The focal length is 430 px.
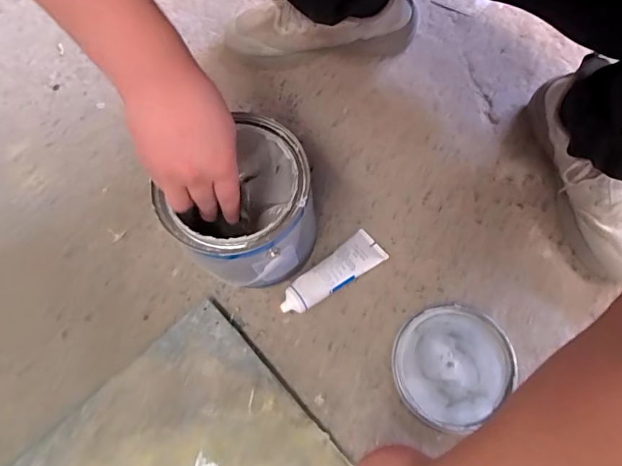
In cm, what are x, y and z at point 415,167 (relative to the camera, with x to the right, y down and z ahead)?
(15.0, -9.4, 59.4)

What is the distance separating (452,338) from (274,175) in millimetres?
291

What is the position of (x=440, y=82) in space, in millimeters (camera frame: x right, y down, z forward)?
(198, -229, 627)

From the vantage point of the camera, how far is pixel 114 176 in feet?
2.028

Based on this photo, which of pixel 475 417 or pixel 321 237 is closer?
pixel 475 417

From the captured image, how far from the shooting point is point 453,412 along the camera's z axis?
1.566 ft

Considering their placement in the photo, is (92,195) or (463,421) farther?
(92,195)

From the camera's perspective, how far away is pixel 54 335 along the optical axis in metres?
0.546

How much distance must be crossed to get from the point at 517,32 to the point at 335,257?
0.472m

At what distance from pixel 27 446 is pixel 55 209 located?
0.956ft

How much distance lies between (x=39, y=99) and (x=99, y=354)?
0.402 meters

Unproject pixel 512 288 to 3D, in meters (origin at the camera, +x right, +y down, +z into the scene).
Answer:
(0.259, 0.071, 0.530)

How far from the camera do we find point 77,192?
0.613 metres

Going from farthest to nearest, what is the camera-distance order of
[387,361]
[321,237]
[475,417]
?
1. [321,237]
2. [387,361]
3. [475,417]

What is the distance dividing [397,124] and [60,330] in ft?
1.710

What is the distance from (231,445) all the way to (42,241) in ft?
1.203

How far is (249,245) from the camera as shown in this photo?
0.415 metres

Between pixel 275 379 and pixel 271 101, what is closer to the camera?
pixel 275 379

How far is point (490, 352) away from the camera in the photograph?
0.501 m

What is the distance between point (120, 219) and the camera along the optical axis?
1.945 ft

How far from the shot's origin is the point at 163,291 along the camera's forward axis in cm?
56.0

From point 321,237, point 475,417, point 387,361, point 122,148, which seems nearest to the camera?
point 475,417

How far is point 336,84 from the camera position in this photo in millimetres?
644
